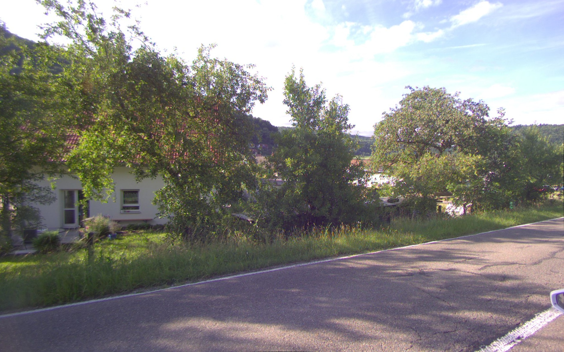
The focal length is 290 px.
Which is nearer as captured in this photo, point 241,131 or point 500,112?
point 241,131

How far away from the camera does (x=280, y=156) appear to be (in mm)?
7943

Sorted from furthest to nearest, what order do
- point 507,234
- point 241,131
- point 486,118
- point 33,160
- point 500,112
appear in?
point 486,118
point 500,112
point 241,131
point 507,234
point 33,160

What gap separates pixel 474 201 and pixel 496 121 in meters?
5.47

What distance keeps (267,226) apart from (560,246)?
6925 mm

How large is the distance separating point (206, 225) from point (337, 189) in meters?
4.10

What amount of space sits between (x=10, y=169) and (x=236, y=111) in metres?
7.73

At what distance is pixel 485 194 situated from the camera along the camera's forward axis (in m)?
14.2

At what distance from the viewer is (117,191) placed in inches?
657

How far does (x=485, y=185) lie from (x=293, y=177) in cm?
1183

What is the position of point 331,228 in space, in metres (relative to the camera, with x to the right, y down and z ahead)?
(1.40, 1.43, 8.56)

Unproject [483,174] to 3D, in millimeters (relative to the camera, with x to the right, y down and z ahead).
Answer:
(10479, -198, 15246)

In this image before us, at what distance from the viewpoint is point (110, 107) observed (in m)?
9.24

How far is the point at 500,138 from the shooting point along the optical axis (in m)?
14.9

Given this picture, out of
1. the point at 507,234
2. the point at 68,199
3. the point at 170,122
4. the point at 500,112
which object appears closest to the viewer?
the point at 507,234

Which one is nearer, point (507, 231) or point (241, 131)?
point (507, 231)

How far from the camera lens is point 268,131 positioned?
934 cm

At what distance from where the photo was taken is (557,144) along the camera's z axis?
18.5 m

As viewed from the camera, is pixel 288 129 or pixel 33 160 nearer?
pixel 33 160

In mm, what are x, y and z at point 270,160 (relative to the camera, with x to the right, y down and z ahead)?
(-451, -529, 9191)

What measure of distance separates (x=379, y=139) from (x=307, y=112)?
896 cm

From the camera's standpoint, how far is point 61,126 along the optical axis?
25.5 feet

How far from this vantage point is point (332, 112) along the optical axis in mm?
8766
